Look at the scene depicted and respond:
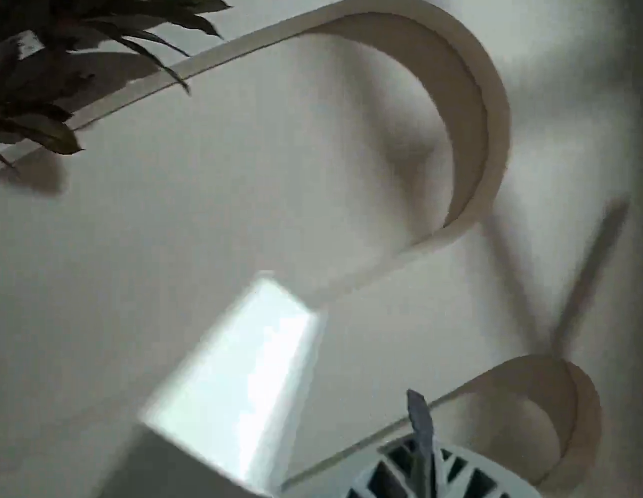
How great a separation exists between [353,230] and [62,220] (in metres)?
0.918

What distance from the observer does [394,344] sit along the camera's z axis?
1.589 m

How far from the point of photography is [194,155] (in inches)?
64.36

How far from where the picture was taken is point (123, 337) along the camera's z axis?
5.479ft

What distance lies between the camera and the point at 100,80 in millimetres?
1383

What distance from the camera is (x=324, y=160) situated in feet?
5.503

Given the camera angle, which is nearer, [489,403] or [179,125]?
[179,125]

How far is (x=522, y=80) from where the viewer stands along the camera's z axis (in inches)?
59.69

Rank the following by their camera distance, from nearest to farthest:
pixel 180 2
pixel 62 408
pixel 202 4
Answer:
pixel 180 2
pixel 202 4
pixel 62 408

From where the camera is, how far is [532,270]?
1.614 meters

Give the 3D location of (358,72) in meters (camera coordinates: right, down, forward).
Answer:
(0.110, -0.587, 1.652)

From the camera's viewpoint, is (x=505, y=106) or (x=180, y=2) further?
(x=505, y=106)

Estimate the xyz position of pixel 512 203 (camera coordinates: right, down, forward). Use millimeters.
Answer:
(625, -167, 1569)

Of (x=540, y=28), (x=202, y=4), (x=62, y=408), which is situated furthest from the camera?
(x=62, y=408)

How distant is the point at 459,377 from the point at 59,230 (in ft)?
4.563

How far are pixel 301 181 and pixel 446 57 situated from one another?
2.171 feet

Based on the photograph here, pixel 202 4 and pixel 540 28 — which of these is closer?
pixel 202 4

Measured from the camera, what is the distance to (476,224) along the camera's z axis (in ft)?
5.134

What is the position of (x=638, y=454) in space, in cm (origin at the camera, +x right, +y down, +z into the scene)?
(137.4, 90.1, 180.1)

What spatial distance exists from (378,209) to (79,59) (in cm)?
97.8

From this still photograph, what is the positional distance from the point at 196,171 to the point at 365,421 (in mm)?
982

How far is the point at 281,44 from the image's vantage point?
63.64 inches

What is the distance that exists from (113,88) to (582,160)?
1.465 m
